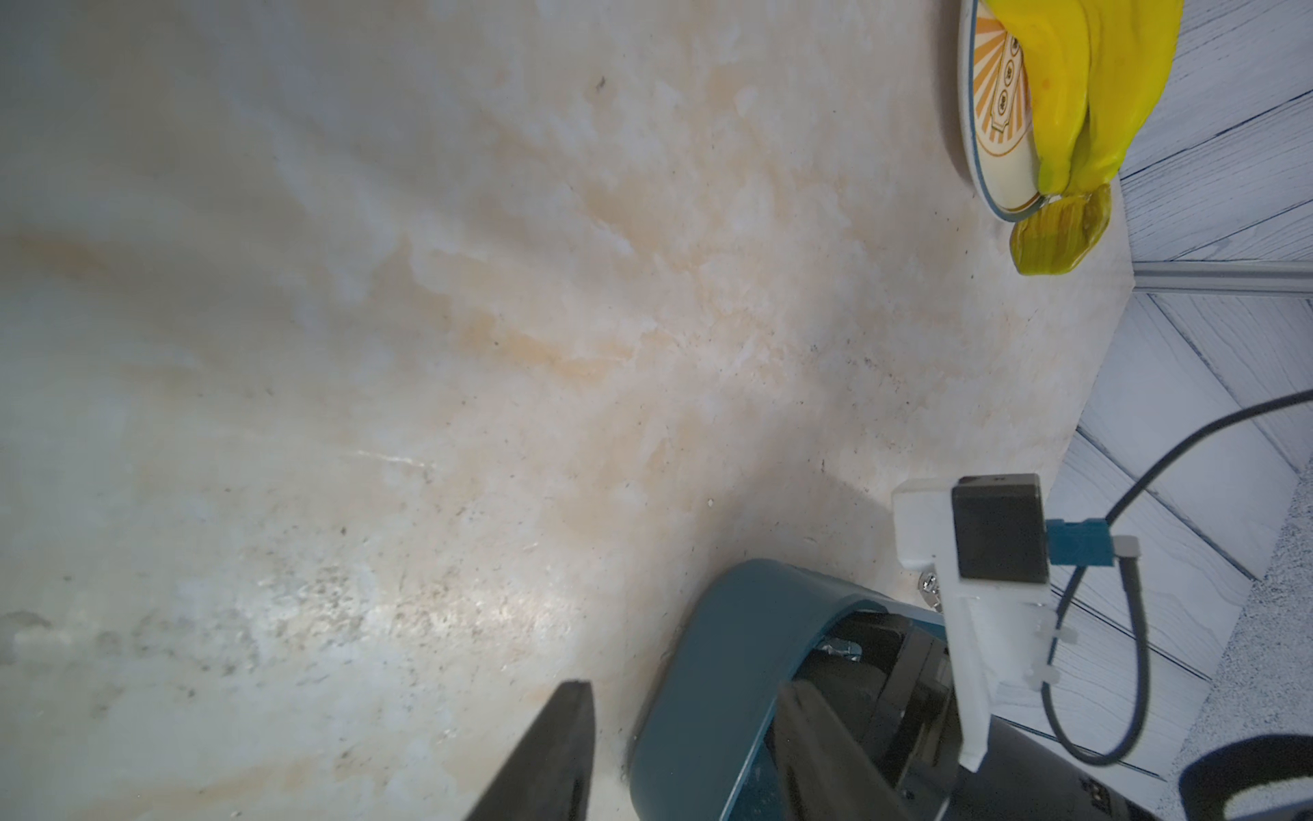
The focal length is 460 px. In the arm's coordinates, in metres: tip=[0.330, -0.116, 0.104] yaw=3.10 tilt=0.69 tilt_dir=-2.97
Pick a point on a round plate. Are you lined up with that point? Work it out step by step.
Round plate: pixel (991, 87)
Spot straight below the gripper: (507, 513)
Gap right in the picture ~ 0.293 m
Gap up in the picture ~ 0.166 m
Picture right, in the arm's axes = (cos(yaw), sin(yaw)) = (cos(3.10), sin(3.10)) = (-0.999, 0.042)
Picture up, in the arm's axes = (-sin(yaw), cos(yaw)) = (-0.042, -0.999)
Move = gap right * picture right + gap up * picture up = 0.293 * (-0.999, 0.042) + 0.166 * (-0.042, -0.999) = (-0.300, -0.154) m
New position = tip + move = (0.330, -0.116) + (-0.300, -0.154) = (0.030, -0.270) m
Distance to move = sqrt((-0.300)**2 + (-0.154)**2) = 0.337 m
Lined up (within 0.02 m)? 0.337 >= 0.02, so no
